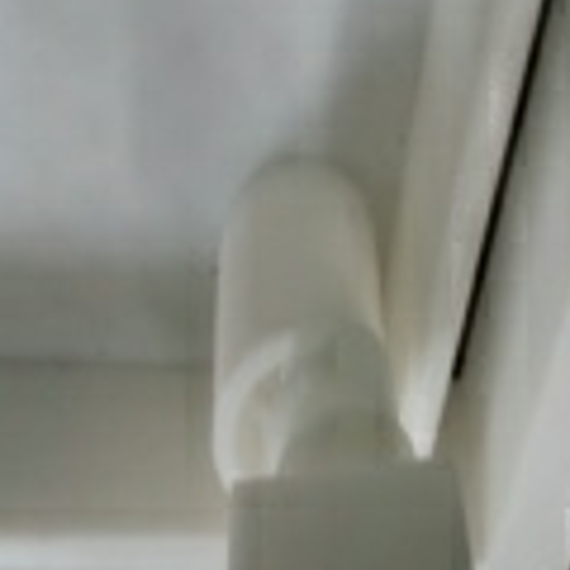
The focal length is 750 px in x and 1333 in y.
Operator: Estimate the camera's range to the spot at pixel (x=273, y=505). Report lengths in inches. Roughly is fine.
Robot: ~3 in
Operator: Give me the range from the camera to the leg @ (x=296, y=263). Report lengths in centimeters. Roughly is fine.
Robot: ~13 cm
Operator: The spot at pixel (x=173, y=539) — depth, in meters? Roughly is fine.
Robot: ~0.15 m
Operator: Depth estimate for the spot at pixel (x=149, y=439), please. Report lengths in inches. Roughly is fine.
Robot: ~6 in
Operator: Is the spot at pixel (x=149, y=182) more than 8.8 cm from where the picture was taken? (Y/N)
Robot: Y
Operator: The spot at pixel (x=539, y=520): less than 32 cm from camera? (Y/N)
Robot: Y
